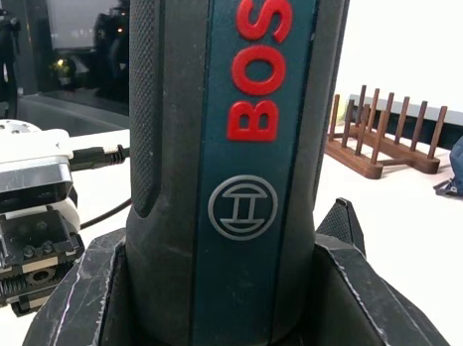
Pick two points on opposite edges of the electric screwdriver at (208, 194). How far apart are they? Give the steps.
Real size ≈ 3.2 cm
Edges: (132, 193), (314, 197)
Apparent size = √((314 − 132)² + (197 − 193)²) = 182 px
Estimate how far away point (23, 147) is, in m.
0.194
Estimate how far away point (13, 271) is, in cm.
19.6
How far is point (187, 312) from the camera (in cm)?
6.9
